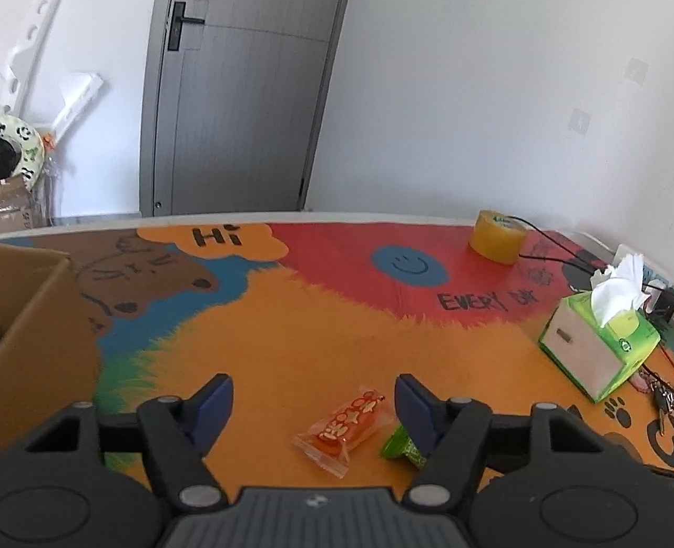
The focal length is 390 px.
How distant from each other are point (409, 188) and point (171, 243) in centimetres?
105.9

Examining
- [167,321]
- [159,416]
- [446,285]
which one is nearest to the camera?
[159,416]

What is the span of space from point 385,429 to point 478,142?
983 millimetres

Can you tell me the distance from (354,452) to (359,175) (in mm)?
1461

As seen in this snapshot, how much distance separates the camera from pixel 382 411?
25.4cm

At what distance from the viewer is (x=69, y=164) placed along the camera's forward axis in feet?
4.585

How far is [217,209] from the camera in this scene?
1910mm

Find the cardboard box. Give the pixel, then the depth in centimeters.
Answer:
(30, 326), 12.1 centimeters

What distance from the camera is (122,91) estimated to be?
1.358 meters

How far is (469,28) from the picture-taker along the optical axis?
96.2 cm

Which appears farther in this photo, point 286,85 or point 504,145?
point 286,85

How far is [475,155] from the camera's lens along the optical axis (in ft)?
3.388

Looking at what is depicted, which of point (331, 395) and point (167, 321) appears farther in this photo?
point (167, 321)

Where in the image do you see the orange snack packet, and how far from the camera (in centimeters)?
[346,427], 21.2 centimeters

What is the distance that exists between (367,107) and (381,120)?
129 mm

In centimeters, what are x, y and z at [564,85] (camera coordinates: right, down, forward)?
(54.7, -45.1, 73.6)

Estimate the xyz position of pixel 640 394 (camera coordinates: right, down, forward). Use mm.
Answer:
(343, 129, 325)

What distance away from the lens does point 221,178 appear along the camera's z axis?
182.5cm

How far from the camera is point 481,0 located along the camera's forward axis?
0.893 m
